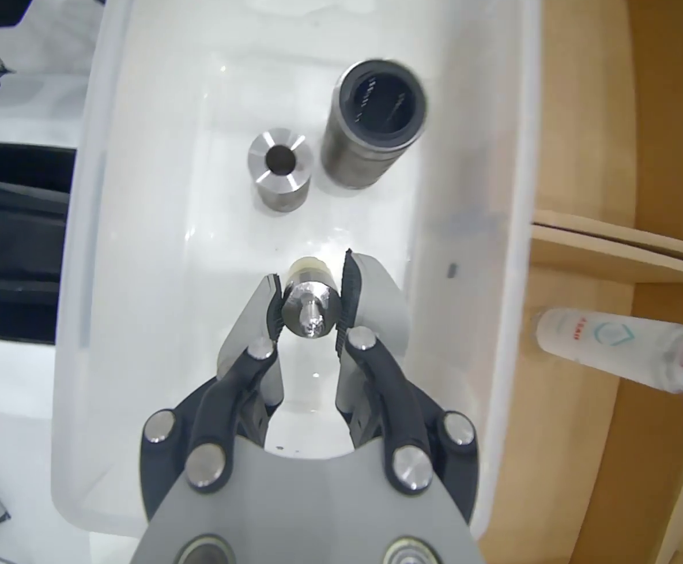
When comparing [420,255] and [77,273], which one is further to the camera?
[420,255]

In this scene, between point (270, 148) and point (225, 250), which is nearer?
point (270, 148)

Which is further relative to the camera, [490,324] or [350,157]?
[350,157]

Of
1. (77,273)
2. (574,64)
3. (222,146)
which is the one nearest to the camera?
(77,273)

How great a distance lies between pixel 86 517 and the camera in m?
0.104

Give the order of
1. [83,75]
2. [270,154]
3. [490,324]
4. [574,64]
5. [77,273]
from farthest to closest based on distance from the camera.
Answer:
[83,75], [574,64], [270,154], [490,324], [77,273]

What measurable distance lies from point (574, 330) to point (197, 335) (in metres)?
0.278

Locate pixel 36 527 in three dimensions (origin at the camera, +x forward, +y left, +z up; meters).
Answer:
(0.404, 0.560, -0.456)

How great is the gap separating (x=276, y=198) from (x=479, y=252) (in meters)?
0.123

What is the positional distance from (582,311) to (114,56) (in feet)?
1.044

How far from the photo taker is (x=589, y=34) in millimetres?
238

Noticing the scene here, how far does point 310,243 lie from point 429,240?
90 mm

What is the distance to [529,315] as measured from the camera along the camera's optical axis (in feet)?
0.778

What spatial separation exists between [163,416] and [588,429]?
348mm

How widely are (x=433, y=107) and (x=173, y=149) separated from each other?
20.2 cm

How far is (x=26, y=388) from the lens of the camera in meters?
0.382

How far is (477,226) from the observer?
0.154 meters

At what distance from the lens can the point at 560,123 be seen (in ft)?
0.774

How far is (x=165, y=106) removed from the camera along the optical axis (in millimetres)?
188

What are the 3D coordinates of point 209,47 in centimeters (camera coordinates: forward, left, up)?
(18.9, 9.9, 17.7)

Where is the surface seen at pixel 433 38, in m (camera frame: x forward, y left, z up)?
(0.178, -0.062, 0.163)

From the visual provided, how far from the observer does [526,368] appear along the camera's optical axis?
0.784ft

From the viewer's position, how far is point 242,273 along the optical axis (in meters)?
0.204
